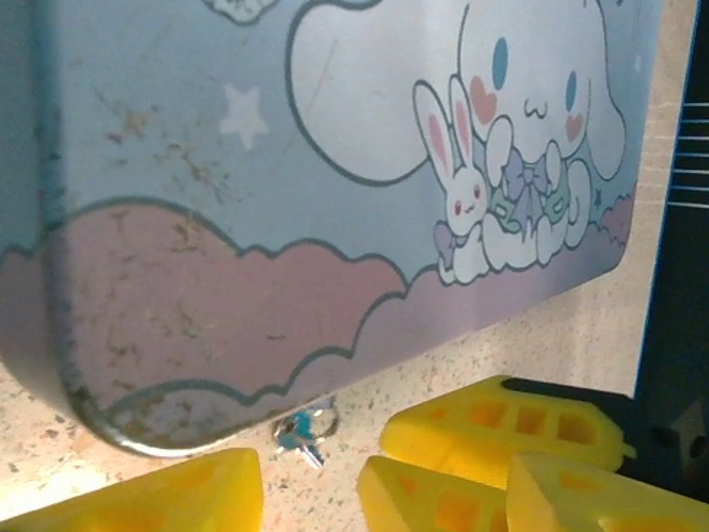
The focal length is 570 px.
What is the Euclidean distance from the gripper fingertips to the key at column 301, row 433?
9.2 centimetres.
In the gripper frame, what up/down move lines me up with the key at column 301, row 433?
5.5 centimetres down.
